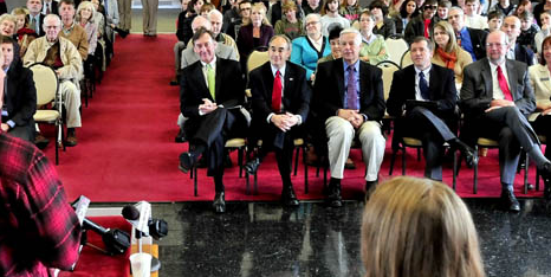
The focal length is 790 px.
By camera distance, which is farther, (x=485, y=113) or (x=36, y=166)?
(x=485, y=113)

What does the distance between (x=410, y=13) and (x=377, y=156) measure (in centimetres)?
541

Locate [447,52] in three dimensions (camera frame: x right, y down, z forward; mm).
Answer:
(1430, -713, 6777)

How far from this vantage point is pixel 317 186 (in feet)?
20.0

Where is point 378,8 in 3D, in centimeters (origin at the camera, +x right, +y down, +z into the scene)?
(125, -158, 985)

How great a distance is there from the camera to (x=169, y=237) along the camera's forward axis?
16.1 ft

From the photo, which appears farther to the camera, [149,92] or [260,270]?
[149,92]

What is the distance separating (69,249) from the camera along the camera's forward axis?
1.69 metres

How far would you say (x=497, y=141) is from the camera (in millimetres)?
5967

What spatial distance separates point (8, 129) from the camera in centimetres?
588

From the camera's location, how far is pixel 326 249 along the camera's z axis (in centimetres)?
477

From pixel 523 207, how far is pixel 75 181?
330 cm

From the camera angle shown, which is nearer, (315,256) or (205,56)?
(315,256)

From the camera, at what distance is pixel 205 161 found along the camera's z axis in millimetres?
5756

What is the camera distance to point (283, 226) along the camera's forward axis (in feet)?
16.9

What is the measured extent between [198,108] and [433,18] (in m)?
4.59

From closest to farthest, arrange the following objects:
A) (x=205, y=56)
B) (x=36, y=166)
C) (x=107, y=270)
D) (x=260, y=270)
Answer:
(x=36, y=166), (x=107, y=270), (x=260, y=270), (x=205, y=56)

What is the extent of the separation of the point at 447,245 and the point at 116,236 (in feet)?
4.12

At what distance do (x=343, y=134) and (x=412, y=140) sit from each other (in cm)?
62

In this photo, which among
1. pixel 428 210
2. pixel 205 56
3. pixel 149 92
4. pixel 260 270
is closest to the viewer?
pixel 428 210

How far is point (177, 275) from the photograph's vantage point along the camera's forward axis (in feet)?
14.1

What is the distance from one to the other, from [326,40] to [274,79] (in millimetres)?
1999

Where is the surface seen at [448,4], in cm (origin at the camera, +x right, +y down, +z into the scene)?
(207, -161, 979)
